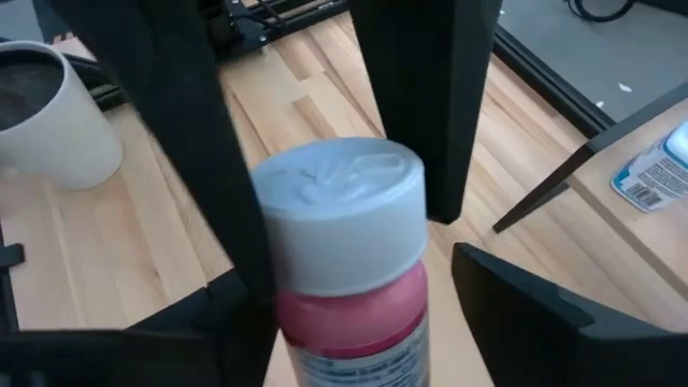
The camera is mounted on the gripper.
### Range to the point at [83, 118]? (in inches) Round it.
15 inches

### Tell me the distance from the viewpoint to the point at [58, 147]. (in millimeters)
376 millimeters

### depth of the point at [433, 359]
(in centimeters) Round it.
36 centimeters

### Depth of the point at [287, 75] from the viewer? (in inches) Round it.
21 inches

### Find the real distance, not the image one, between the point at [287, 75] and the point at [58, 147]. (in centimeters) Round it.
31 centimeters

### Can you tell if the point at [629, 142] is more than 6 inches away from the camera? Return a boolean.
true

